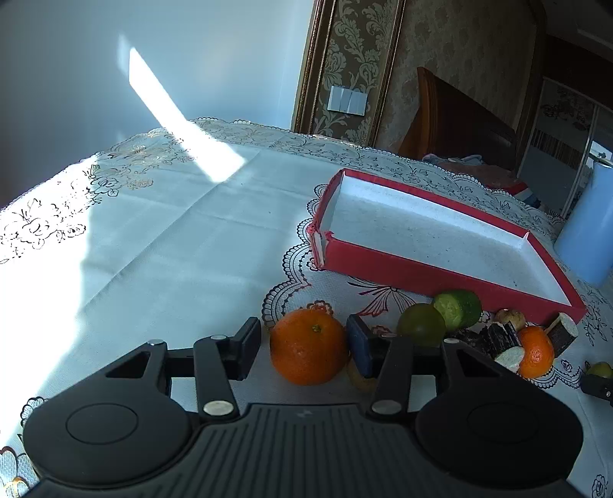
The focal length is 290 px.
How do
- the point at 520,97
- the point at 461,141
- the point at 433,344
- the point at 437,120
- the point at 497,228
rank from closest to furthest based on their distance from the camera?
the point at 433,344, the point at 497,228, the point at 437,120, the point at 461,141, the point at 520,97

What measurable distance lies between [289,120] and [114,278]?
0.828m

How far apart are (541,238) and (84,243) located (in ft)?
2.414

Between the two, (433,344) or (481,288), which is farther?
(481,288)

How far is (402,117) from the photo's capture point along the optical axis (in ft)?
3.840

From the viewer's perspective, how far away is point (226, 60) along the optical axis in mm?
687

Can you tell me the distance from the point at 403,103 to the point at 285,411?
137.5 centimetres

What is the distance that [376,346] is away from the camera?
0.347 ft

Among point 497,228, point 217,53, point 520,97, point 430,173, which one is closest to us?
point 497,228

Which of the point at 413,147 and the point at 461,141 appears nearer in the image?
the point at 413,147

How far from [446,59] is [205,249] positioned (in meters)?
1.581

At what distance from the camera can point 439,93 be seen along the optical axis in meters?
1.097

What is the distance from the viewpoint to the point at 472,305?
0.612 ft

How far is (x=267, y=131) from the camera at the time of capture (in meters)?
0.630

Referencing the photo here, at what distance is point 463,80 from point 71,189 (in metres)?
1.861

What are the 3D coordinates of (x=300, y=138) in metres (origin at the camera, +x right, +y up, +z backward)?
(-0.006, 0.271, -0.627)

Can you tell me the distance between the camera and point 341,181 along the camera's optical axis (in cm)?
36.6

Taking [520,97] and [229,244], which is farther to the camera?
[520,97]

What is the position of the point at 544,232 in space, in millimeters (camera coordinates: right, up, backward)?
(565, 53, -490)

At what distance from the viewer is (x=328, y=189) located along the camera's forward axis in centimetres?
29.4

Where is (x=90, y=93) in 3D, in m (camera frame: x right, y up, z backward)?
(-0.577, 0.440, -0.523)

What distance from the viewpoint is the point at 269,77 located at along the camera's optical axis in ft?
2.548

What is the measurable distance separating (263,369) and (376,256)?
11.4 centimetres
